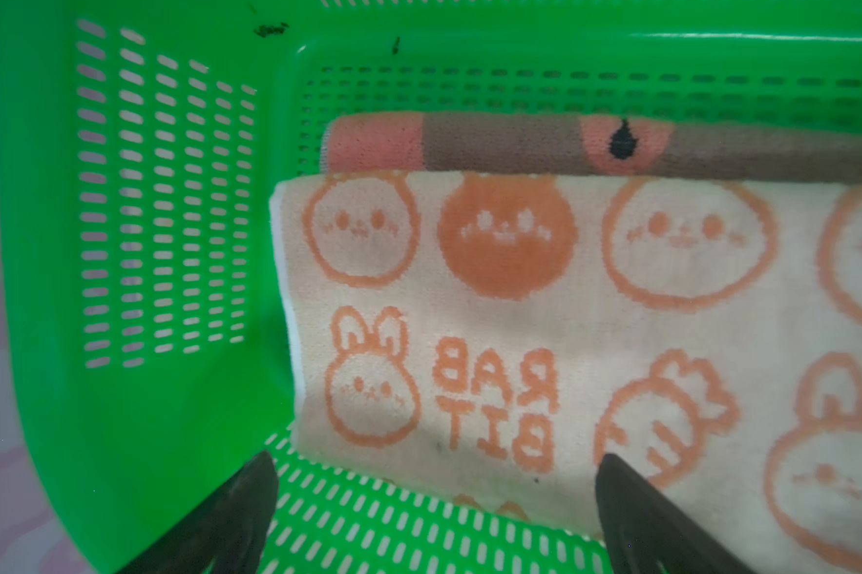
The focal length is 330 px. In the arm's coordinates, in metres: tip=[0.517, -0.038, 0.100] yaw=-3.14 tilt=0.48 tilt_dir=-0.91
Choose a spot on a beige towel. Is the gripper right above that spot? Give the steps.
Beige towel: pixel (528, 325)
Spot straight below the gripper: (466, 398)
Offset right in the picture ≈ 0.025 m
Offset up in the picture ≈ 0.033 m
Picture right, in the arm's axes = (cos(yaw), sin(yaw)) = (cos(-3.14), sin(-3.14)) = (-1.000, -0.002)
Picture up, in the arm's axes = (-sin(yaw), cos(yaw)) = (0.002, -1.000)
Move = offset right × picture right + offset up × picture up = 0.025 × (-1.000, -0.002) + 0.033 × (0.002, -1.000) = (-0.025, -0.033) m
Target = tip + move = (0.517, -0.038) + (-0.025, -0.033) = (0.492, -0.071) m
Length of the move = √((-0.025)² + (-0.033)²) = 0.041 m
Lined up (within 0.02 m)? 0.041 ≥ 0.02, so no
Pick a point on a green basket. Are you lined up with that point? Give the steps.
Green basket: pixel (169, 101)
Spot straight below the gripper: (466, 398)
Offset right in the picture ≈ -0.120 m
Offset up in the picture ≈ 0.118 m
Picture right, in the arm's axes = (cos(yaw), sin(yaw)) = (cos(-3.14), sin(-3.14)) = (-1.000, -0.002)
Picture up, in the arm's axes = (-sin(yaw), cos(yaw)) = (0.002, -1.000)
Move = offset right × picture right + offset up × picture up = -0.120 × (-1.000, -0.002) + 0.118 × (0.002, -1.000) = (0.120, -0.118) m
Target = tip + move = (0.517, -0.038) + (0.120, -0.118) = (0.637, -0.156) m
Length of the move = √(0.120² + (-0.118)²) = 0.168 m
Lined up (within 0.02 m)? 0.168 ≥ 0.02, so no
